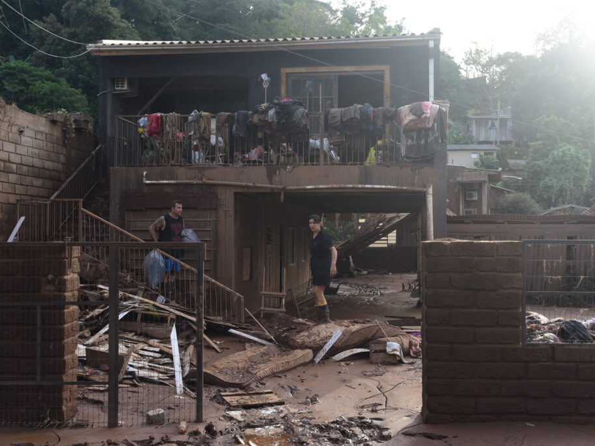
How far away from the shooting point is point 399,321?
12268 mm

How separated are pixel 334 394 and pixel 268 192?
6373mm

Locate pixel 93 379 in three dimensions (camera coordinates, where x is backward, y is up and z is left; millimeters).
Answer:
(-6913, -1863, 2432)

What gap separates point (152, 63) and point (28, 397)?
1212 centimetres

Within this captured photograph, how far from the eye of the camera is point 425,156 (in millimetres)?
11996

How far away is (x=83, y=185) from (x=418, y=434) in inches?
494

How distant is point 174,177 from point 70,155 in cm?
436

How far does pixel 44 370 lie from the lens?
218 inches

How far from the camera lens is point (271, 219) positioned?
15.7 metres

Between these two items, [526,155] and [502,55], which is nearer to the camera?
[526,155]

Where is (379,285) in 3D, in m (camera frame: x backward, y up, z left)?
(-23.14, -2.46, -3.23)

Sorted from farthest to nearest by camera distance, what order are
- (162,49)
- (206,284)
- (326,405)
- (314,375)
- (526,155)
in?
1. (526,155)
2. (162,49)
3. (206,284)
4. (314,375)
5. (326,405)

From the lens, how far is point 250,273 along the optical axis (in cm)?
1354

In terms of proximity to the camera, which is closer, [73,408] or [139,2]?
[73,408]

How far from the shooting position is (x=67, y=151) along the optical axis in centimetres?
1481

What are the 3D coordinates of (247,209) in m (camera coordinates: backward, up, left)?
(-13.17, 0.30, 1.14)

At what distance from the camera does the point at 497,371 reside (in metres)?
5.36

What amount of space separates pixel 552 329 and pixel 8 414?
6.68 m

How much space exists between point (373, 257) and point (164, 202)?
1859 cm

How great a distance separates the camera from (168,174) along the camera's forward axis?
1226 centimetres

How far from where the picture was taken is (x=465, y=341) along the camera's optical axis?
539 centimetres

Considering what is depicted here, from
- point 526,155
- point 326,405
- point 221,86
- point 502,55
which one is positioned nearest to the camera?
point 326,405

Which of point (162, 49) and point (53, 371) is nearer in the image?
point (53, 371)
